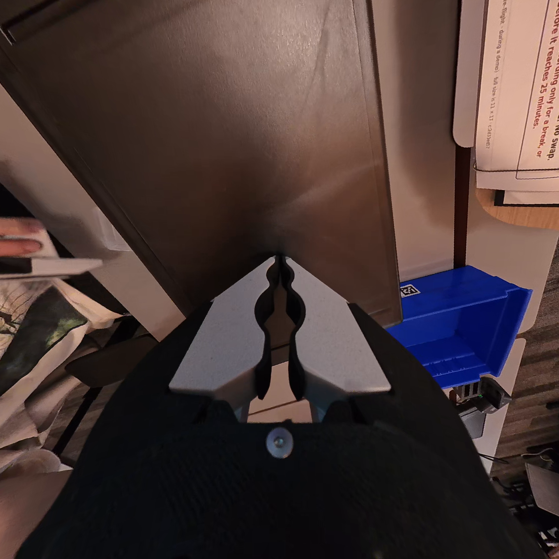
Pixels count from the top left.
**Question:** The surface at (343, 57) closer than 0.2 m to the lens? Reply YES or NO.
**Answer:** YES

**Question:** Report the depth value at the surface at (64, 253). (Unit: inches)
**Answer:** 16.7

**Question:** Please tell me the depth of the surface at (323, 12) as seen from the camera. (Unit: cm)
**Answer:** 9.7

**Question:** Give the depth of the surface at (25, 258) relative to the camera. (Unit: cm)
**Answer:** 23.1

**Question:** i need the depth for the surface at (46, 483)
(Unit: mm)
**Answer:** 314

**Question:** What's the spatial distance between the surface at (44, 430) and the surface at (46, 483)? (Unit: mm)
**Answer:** 330

